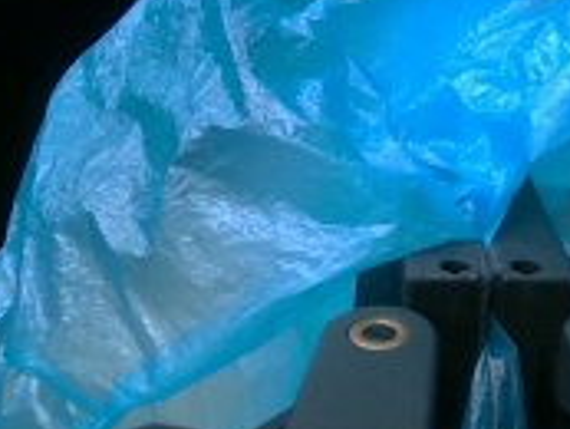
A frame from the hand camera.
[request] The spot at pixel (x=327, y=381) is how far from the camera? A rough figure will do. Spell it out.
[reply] Seven centimetres.
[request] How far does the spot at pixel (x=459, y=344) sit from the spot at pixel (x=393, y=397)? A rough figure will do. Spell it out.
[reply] Two centimetres.
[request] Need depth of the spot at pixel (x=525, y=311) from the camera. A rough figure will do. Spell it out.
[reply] Eight centimetres.
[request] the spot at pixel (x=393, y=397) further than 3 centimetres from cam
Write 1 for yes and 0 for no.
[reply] 1
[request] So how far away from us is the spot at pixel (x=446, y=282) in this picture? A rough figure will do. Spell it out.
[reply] Eight centimetres.
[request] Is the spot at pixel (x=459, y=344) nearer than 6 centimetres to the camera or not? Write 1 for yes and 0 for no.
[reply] 0
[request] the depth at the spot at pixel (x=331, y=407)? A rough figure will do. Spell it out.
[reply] Six centimetres.
